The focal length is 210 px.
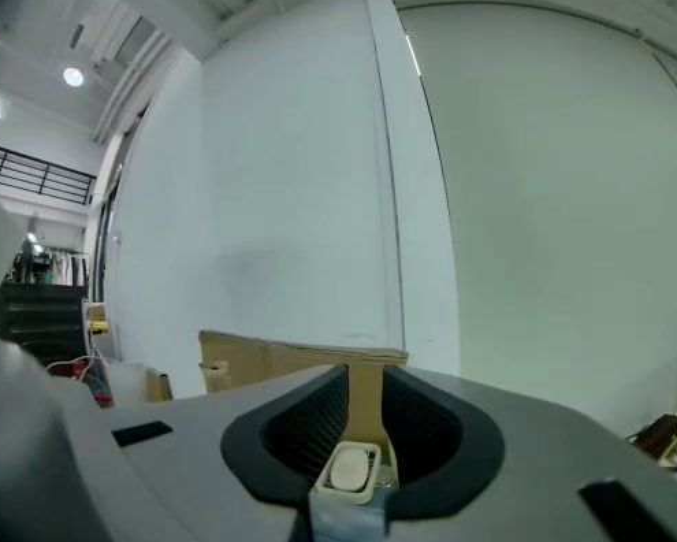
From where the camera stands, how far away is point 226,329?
55.8 cm

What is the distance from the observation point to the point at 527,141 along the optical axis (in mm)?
358

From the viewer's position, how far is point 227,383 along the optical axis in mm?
317

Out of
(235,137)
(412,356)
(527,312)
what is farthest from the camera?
(235,137)

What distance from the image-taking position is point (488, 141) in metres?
0.406

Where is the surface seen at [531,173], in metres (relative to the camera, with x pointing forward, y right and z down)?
(0.355, 0.486, -0.251)

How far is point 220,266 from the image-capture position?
1.925 ft

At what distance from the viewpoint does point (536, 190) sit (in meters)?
0.350

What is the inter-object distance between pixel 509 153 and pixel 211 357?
101.5 cm

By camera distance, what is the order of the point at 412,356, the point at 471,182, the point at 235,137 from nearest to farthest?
the point at 412,356, the point at 471,182, the point at 235,137

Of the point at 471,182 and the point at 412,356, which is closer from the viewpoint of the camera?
the point at 412,356

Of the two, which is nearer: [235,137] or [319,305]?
[319,305]

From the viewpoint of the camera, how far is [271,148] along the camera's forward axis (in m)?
0.548

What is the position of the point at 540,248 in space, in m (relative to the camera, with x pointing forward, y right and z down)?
(0.344, 0.470, -0.048)

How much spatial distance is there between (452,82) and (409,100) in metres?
0.322

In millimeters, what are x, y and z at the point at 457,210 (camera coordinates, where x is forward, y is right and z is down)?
(431, 283, -147)

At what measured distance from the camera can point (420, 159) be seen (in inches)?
13.25

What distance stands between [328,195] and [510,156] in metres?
0.491

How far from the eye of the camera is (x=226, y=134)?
651 mm

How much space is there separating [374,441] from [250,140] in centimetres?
85.3

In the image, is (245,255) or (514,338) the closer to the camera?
(514,338)

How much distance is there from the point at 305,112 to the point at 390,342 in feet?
2.097

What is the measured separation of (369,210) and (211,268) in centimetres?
51.1
